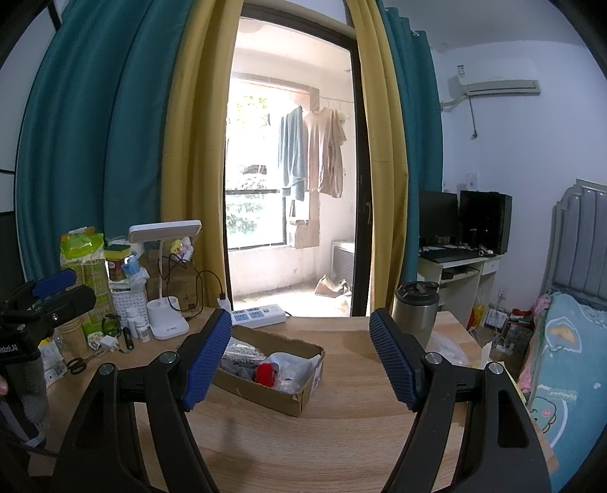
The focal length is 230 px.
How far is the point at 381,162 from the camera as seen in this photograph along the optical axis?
972mm

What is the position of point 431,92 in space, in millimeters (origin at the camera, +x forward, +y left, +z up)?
(1234, -969, 1141)

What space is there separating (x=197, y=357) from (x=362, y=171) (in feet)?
4.38

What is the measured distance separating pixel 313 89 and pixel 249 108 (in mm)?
588

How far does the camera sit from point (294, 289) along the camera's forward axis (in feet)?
8.93

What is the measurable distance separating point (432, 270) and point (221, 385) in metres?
1.20

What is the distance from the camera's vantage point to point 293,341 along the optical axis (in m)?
0.41

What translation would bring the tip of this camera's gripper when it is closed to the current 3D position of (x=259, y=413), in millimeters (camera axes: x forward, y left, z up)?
(177, 67, -232)

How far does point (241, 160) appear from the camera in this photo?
205.0 cm

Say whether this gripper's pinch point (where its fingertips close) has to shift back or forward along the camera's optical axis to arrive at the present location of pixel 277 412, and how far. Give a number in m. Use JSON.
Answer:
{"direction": "forward", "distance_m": 0.181}

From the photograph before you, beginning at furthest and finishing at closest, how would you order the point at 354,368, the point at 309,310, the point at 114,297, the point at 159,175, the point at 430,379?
the point at 309,310, the point at 159,175, the point at 114,297, the point at 354,368, the point at 430,379

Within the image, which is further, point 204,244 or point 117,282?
point 204,244

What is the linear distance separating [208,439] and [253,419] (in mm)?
81

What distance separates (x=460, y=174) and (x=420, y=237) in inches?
34.77

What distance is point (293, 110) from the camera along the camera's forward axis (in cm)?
162.5

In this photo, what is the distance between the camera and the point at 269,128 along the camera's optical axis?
1.88 meters

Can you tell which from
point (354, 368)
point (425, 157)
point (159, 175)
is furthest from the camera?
point (425, 157)

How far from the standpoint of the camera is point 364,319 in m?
0.61

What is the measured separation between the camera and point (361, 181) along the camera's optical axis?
4.181ft

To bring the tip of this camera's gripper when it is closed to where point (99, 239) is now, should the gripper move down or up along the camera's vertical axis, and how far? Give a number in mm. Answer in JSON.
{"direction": "up", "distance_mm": 57}

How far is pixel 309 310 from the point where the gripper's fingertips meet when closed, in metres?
2.18

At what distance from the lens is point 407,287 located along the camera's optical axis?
0.40 m

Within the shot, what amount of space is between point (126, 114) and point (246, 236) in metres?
1.99

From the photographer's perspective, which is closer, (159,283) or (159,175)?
(159,283)

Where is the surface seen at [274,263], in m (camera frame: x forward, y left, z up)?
(2.634, 0.285, -0.179)

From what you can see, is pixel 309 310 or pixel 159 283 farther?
pixel 309 310

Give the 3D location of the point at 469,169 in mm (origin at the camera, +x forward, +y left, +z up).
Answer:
(1573, -1485, 686)
